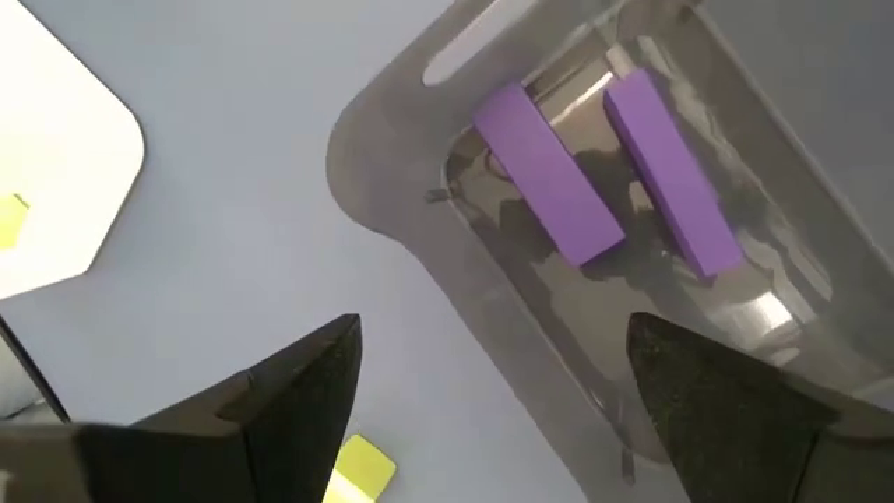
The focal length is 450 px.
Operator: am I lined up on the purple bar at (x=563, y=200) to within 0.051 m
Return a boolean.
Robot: true
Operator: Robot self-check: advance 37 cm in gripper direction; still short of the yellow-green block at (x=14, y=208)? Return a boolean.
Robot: false
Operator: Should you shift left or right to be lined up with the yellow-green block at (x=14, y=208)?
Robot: left
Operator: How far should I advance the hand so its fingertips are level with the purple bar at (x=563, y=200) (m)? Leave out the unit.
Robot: 0.080
